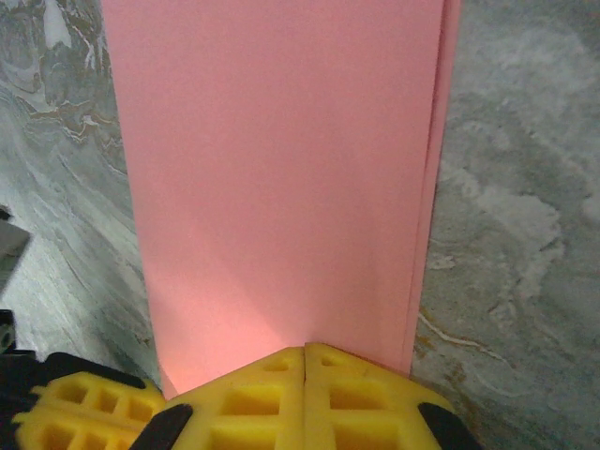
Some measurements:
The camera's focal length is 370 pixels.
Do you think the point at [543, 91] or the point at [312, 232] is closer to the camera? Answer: The point at [543, 91].
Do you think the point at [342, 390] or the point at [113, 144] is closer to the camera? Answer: The point at [342, 390].
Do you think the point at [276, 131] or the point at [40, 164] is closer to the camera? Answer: The point at [276, 131].
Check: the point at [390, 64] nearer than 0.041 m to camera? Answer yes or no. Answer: No.
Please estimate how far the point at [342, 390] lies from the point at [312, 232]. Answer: 0.034 m.
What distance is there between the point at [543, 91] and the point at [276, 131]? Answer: 0.051 m.
